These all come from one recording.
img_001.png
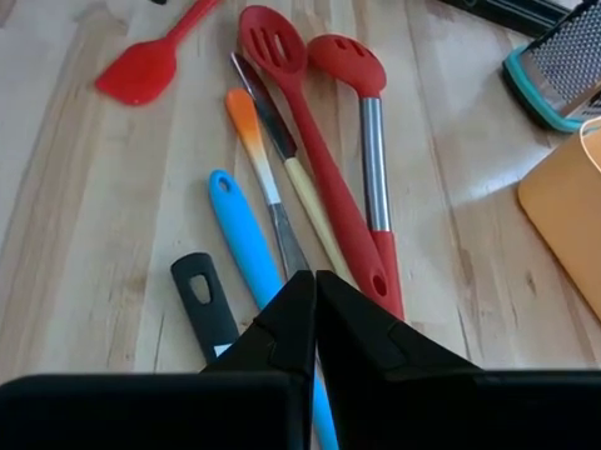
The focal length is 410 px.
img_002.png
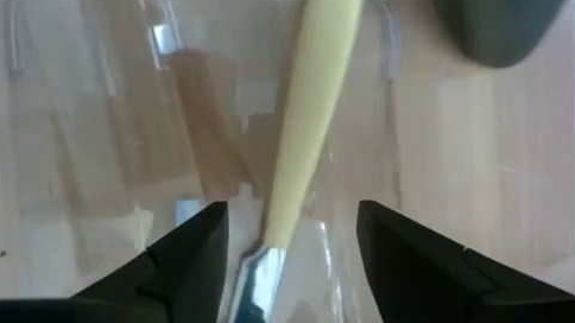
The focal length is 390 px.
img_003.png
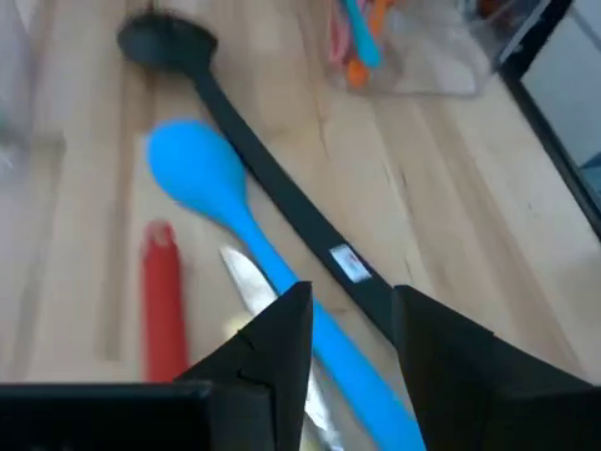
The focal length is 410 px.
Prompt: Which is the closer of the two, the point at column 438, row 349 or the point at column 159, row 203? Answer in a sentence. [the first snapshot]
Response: The point at column 438, row 349 is in front.

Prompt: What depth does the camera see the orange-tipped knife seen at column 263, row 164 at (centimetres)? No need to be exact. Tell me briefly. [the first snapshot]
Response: Somewhere near 29cm.

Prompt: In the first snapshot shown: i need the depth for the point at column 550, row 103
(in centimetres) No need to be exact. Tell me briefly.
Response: 44cm from the camera.

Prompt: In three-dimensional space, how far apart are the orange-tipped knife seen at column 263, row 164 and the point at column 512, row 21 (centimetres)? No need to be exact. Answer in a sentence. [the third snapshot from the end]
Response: It comes to 45cm.

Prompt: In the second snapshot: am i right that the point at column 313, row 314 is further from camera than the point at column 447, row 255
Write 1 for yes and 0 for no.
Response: 1

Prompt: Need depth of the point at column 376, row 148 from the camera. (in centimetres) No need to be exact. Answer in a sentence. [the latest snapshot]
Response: I'd estimate 31cm.

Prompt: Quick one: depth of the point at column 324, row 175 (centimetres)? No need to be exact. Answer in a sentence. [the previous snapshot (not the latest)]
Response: I'd estimate 16cm.

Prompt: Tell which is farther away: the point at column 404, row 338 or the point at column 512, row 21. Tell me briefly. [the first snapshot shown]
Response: Looks like the point at column 512, row 21.

